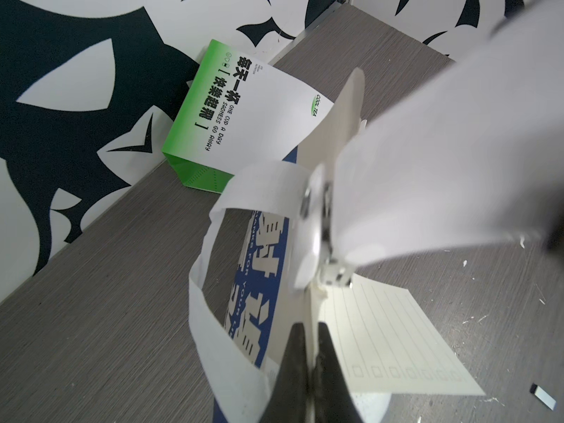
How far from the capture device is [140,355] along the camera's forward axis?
0.337 m

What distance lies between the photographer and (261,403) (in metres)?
0.097

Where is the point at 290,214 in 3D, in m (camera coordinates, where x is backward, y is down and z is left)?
(-0.113, 0.001, -0.005)

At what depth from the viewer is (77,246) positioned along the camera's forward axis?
0.392 meters

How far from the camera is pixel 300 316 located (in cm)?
8.8

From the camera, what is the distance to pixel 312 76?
490 mm

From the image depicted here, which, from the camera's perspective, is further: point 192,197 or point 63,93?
point 192,197

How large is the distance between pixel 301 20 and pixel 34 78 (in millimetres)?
488

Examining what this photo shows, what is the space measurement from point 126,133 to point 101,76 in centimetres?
7.9

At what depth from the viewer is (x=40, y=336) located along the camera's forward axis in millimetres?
354

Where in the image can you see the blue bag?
[250, 256]

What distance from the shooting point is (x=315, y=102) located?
39.9 centimetres

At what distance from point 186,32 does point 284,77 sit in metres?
0.157

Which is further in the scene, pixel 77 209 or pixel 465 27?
pixel 465 27

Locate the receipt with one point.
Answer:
(381, 329)

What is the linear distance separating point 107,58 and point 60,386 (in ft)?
1.267

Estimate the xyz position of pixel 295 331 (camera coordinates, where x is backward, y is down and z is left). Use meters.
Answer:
(-0.089, 0.042, -0.006)

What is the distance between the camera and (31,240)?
36.5cm

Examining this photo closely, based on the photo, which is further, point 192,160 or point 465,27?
point 465,27

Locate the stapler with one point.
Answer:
(418, 190)
